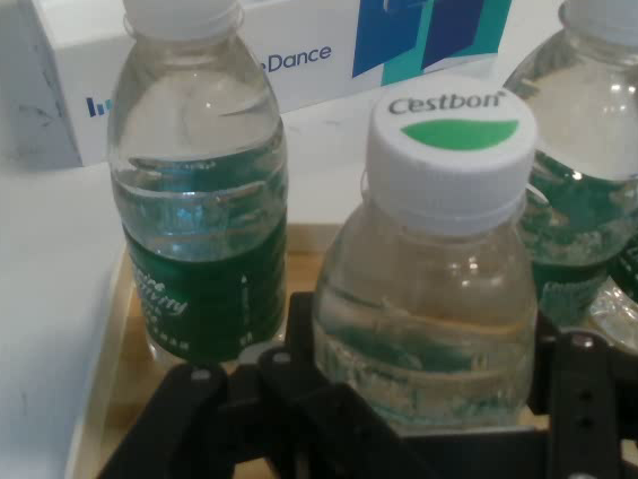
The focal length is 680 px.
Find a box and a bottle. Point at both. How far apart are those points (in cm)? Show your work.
Box: pixel (350, 15), depth ≈ 41.2 cm
Bottle: pixel (197, 145), depth ≈ 20.1 cm
Offset in the image plane ≈ 11.8 cm
Depth offset = 41.2 − 20.1 = 21.1 cm
Distance = √(offset in the image plane² + depth offset²) = √(11.8² + 21.1²) = 24.2 cm
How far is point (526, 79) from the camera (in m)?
0.216
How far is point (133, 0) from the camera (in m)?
0.180
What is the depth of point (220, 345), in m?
0.261
